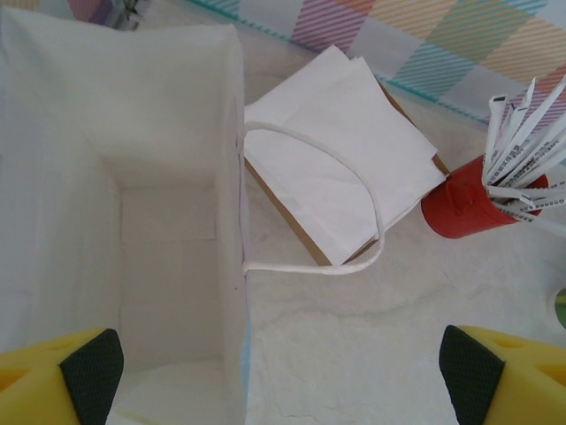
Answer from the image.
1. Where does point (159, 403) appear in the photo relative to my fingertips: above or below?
below
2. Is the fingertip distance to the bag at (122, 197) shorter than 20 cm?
no
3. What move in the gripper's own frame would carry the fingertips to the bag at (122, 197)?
left 18.6 cm, down 9.1 cm, forward 31.3 cm
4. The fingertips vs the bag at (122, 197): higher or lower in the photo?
lower
